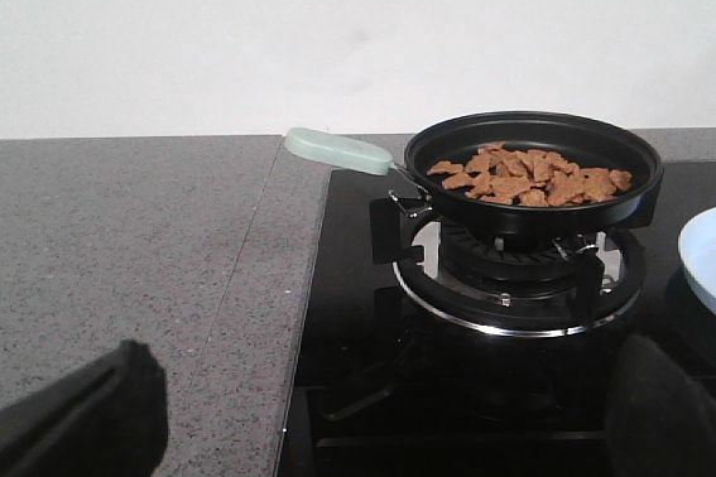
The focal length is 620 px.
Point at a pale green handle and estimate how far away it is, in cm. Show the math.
Position in the image: (337, 150)
Endpoints: (286, 138), (393, 163)
Span in pixels = √((393 - 286)² + (163 - 138)²) = 110 px
Physical span ≈ 6.4 cm
Depth = focal length × physical span / span in pixels = 620 × 6.4 / 110 = 36.1 cm
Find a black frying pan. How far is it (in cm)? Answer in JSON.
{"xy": [590, 141], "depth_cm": 45.7}
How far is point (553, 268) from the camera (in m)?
0.397
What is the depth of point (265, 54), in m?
0.634
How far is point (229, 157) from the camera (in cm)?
63.1
